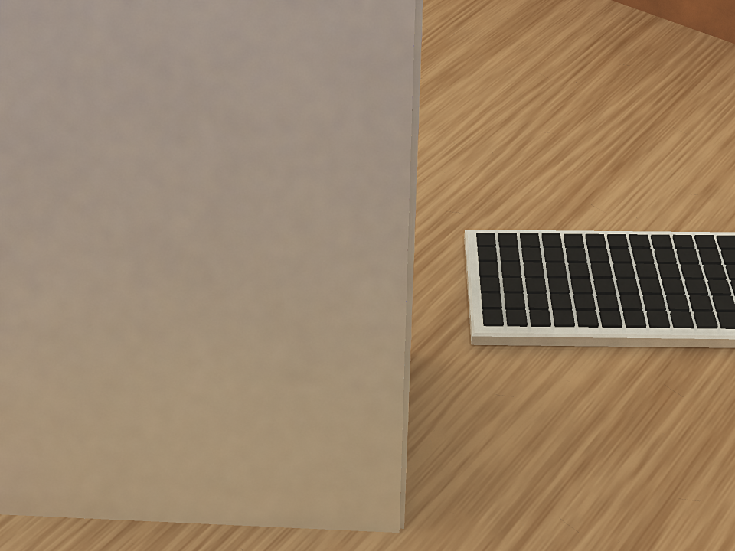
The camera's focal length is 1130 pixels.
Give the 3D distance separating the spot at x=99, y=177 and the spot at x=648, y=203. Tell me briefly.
Just about 609 millimeters.

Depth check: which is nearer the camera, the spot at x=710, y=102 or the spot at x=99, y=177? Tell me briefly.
The spot at x=99, y=177.

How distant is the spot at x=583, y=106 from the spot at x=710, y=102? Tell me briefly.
132 millimeters or so.

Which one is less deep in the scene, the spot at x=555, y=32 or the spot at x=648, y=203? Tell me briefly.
The spot at x=648, y=203 is closer.

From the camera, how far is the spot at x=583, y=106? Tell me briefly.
That's 1156 millimeters.

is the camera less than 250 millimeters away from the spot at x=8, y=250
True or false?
False.

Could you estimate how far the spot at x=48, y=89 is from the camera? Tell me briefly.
The camera is 544 millimeters from the spot at x=48, y=89.

